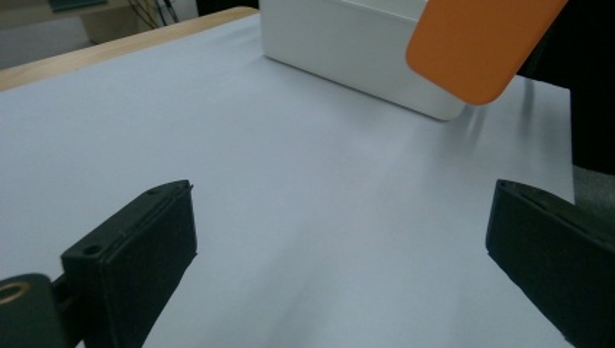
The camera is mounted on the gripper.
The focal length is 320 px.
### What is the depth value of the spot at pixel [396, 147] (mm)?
306 millimetres

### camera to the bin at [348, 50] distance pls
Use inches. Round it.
14 inches

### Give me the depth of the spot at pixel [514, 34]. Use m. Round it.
0.19 metres

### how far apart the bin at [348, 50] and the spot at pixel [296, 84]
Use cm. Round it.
7 centimetres

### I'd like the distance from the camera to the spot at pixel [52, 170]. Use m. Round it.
0.24 metres

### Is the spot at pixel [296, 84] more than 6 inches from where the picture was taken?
Yep

